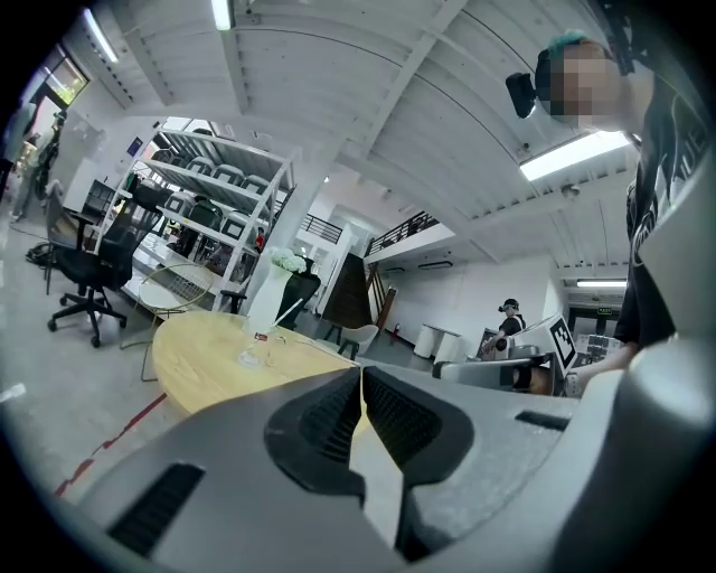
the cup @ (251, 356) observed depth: 340mm.
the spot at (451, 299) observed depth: 3910mm.
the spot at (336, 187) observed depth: 7155mm.
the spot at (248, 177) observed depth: 1306mm.
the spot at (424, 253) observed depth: 4598mm.
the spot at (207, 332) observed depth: 352mm.
